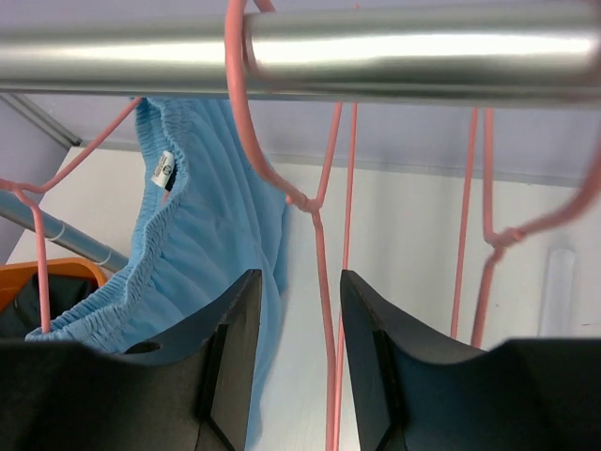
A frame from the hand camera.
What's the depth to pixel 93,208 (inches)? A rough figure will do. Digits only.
31

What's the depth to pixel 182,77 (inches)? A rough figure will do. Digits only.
4

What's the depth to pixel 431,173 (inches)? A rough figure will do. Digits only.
25

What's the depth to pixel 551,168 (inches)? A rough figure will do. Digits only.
23

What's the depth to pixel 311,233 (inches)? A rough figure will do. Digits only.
25

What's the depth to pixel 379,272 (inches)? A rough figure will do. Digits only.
23

